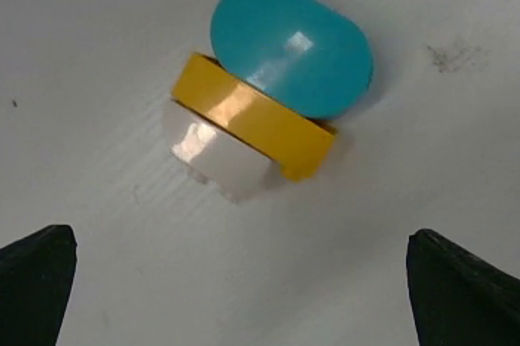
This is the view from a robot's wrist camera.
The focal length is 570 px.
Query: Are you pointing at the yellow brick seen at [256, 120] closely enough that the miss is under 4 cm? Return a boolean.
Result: True
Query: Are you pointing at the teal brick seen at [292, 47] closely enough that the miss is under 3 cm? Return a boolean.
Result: True
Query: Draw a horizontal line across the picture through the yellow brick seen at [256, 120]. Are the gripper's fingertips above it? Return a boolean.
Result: False.
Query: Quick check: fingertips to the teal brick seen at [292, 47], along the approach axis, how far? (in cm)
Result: About 8.6 cm, forward only.
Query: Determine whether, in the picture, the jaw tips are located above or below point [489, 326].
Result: The jaw tips appear above point [489, 326] in the picture.
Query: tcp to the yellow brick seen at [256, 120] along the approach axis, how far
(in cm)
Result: That'd be 6.9 cm.
